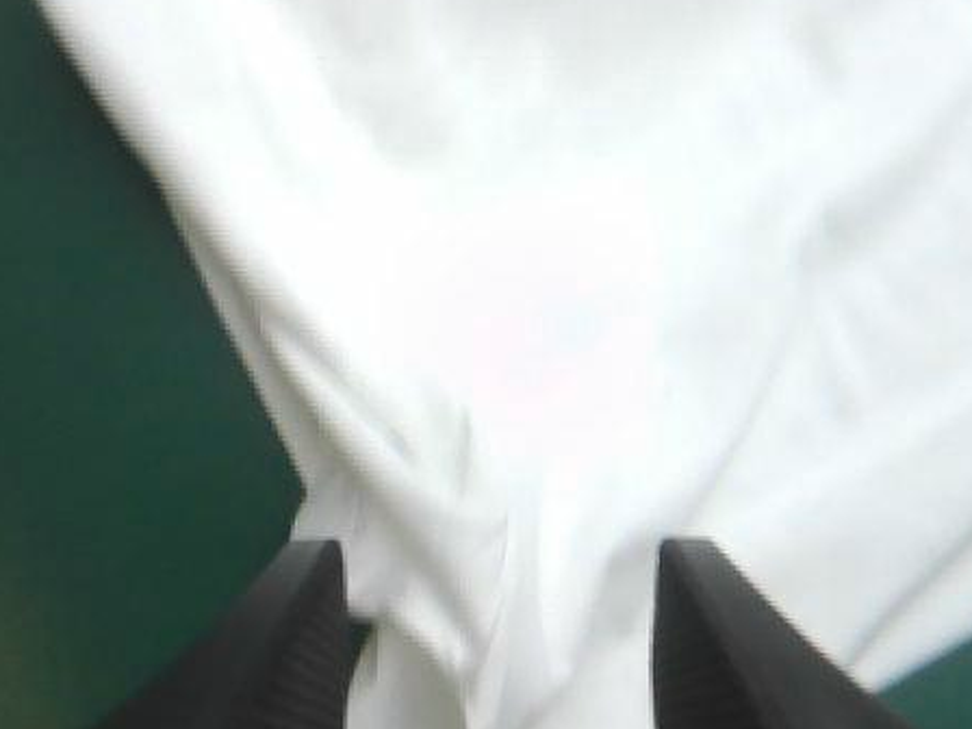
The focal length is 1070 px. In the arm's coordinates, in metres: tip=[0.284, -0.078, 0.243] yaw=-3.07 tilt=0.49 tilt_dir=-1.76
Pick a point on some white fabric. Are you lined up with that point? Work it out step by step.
White fabric: pixel (747, 207)
Spot straight below the gripper: (432, 531)
Gap right in the image ≈ 0.090 m
Gap up in the image ≈ 0.084 m
Image right, in the arm's axes = (cos(yaw), sin(yaw)) = (cos(-3.07), sin(-3.07)) = (-0.997, -0.072)
Image up, in the arm's axes = (-sin(yaw), cos(yaw)) = (0.072, -0.997)
Move = gap right × image right + gap up × image up = 0.090 × (-0.997, -0.072) + 0.084 × (0.072, -0.997) = (-0.084, -0.090) m
New position = tip + move = (0.284, -0.078) + (-0.084, -0.090) = (0.200, -0.168) m
Distance to move = √((-0.084)² + (-0.090)²) = 0.123 m
Lined up (within 0.02 m)? 0.123 ≥ 0.02, so no
